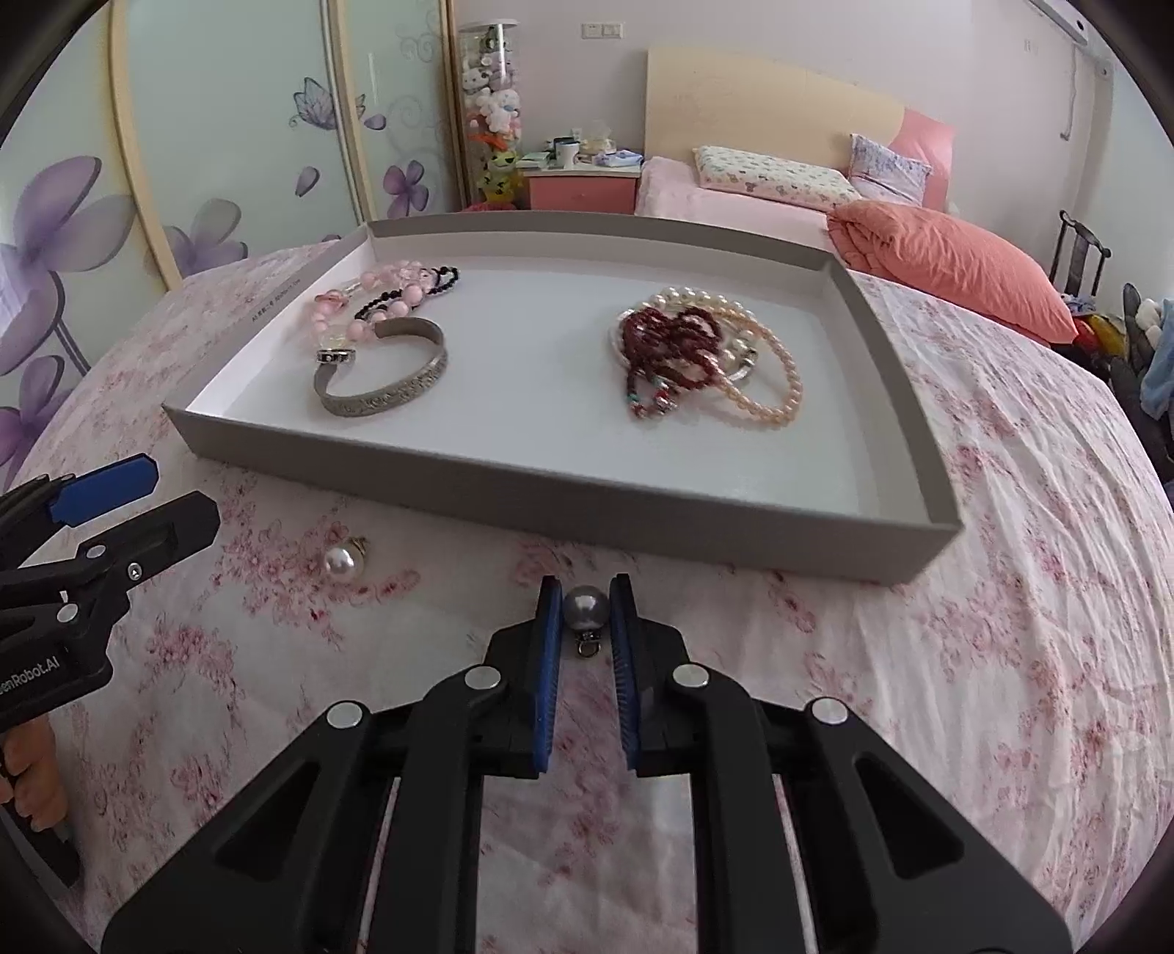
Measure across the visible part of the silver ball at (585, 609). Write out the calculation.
Physical size ≈ 1.3 cm
Edge pixels: (583, 585), (588, 631)
Size in pixels = √((588 - 583)² + (631 - 585)²) = 46 px
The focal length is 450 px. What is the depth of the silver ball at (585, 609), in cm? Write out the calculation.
Distance = focal length · physical size / size in pixels = 450 · 1.3 / 46 = 12.7 cm
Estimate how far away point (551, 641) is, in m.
0.092
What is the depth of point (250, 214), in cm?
76.8
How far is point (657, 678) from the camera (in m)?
0.080
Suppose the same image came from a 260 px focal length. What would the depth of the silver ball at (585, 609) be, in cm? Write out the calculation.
Distance = focal length · physical size / size in pixels = 260 · 1.3 / 46 = 7.3 cm
